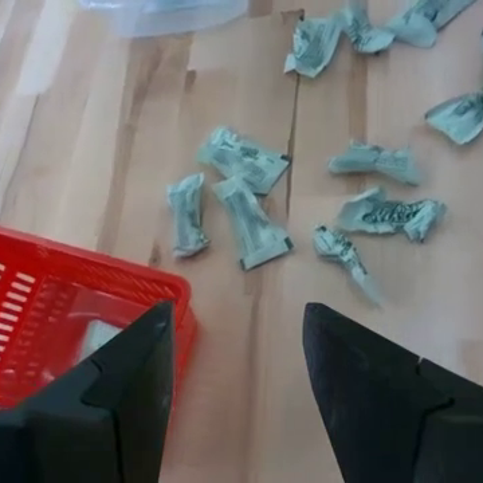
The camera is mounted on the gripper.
> Is the red basket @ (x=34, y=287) less than 10 centimeters from the gripper's fingertips?
no
> how much sideways and how much vertical for the gripper to target the pale green-and-white packet @ (x=460, y=116)
I need it in cm. Reply in plain English.
Needs 13.5 centimeters right and 4.1 centimeters up to point at the pale green-and-white packet @ (x=460, y=116).
> how much further does the gripper need to advance to be level with the pale green-and-white packet @ (x=460, y=116)
I need it in cm. Tell me briefly.
15.5 centimeters from the fingertips.
